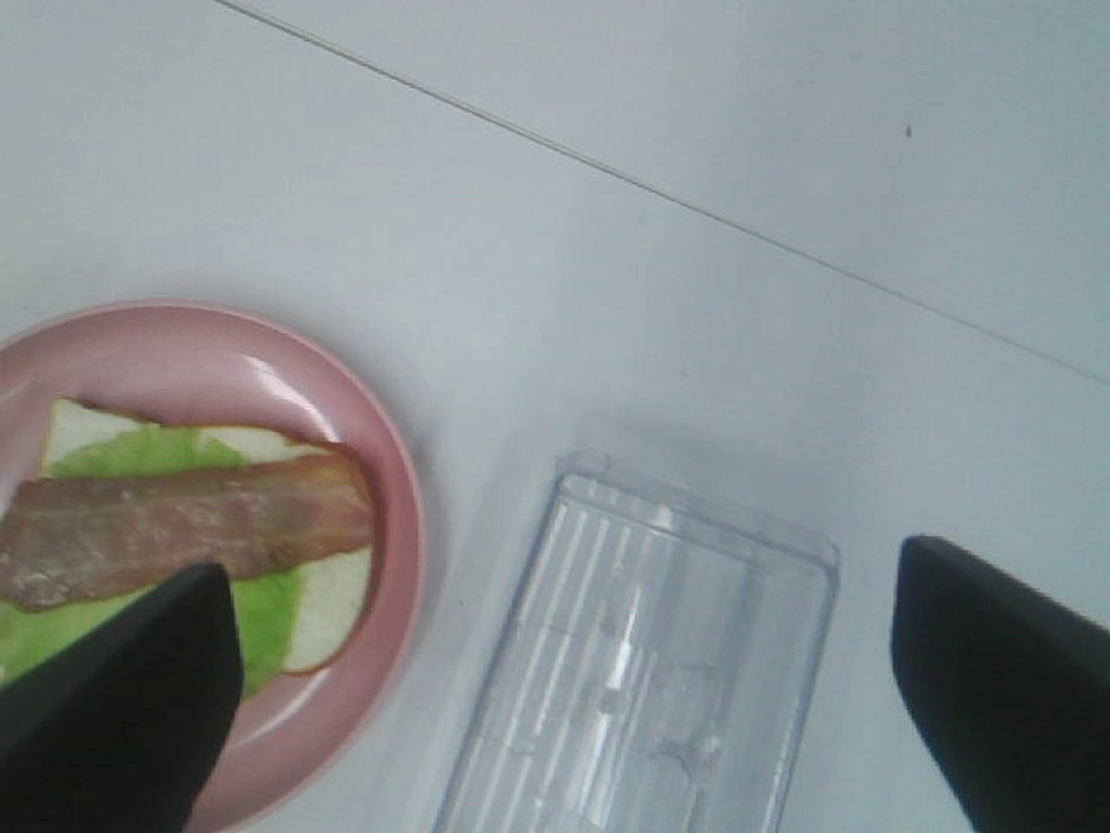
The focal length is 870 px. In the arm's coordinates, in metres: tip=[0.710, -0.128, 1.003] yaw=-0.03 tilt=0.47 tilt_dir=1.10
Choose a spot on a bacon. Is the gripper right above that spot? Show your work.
Bacon: at (82, 538)
Going straight down, the gripper lands at: (413, 495)
Error right in the image ≈ -0.122 m
Error up in the image ≈ -0.016 m
Image right, in the arm's axes = (cos(yaw), sin(yaw)) = (cos(-0.03), sin(-0.03)) = (1.000, -0.030)
Image up, in the arm's axes = (-sin(yaw), cos(yaw)) = (0.030, 1.000)
Move = error right * image right + error up * image up = -0.122 * (1.000, -0.030) + (-0.016) * (0.030, 1.000) = (-0.122, -0.012) m
Target = tip + move = (0.710, -0.128) + (-0.122, -0.012) = (0.588, -0.140) m
Distance to move = sqrt((-0.122)^2 + (-0.012)^2) = 0.123 m
Lined up (within 0.02 m)? 0.123 >= 0.02, so no
